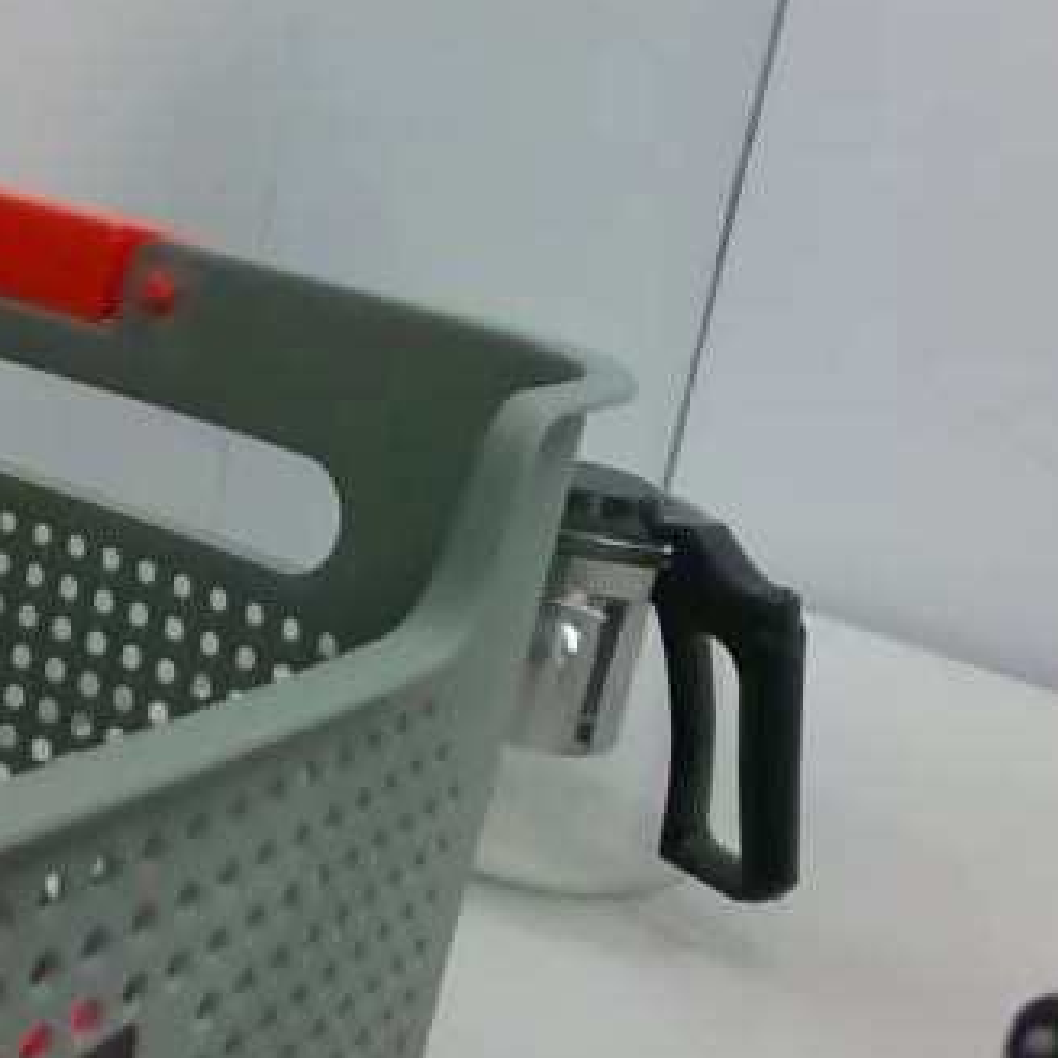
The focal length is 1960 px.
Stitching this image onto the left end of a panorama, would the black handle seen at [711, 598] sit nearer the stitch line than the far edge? yes
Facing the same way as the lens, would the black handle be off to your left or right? right
